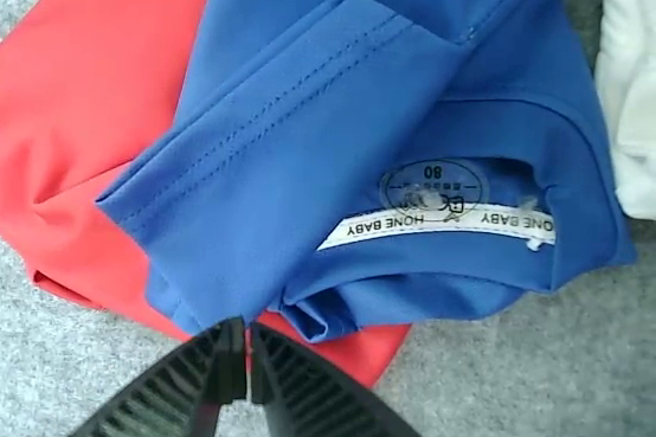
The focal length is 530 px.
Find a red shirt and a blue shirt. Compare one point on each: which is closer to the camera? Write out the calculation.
Red shirt: at (88, 113), depth ~ 19.4 cm
Blue shirt: at (372, 101), depth ~ 16.6 cm
Depths: 16.6 < 19.4
Answer: blue shirt
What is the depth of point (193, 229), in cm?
17.6
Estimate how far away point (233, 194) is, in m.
0.173
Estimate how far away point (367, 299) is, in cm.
19.3
